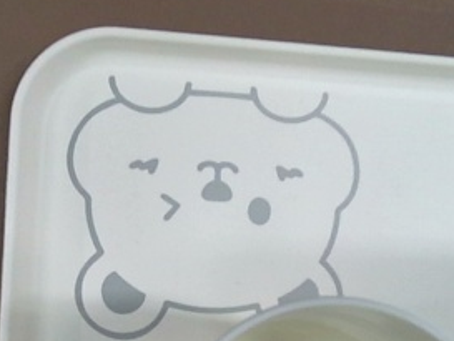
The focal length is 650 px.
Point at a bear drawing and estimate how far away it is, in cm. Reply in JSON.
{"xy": [213, 208], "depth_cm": 22.6}
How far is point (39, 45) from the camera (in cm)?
22.4
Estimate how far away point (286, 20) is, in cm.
23.6
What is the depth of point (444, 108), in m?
0.24
